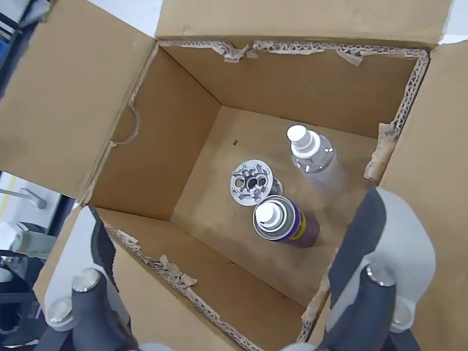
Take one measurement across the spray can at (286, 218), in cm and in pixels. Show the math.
Real span ≈ 4.0 cm
Edge pixels: (281, 242), (291, 200)
Span in the image = sqrt((291 - 281)^2 + (242 - 200)^2) = 43 px
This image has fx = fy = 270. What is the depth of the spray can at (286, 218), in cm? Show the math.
Distance from the camera = focal length * real span / span in the image = 270 * 4.0 / 43 = 25.1 cm
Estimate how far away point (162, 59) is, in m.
0.33
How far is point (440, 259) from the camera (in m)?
0.12
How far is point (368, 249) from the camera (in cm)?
7.9
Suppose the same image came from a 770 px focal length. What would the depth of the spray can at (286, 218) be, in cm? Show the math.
Distance from the camera = focal length * real span / span in the image = 770 * 4.0 / 43 = 71.6 cm
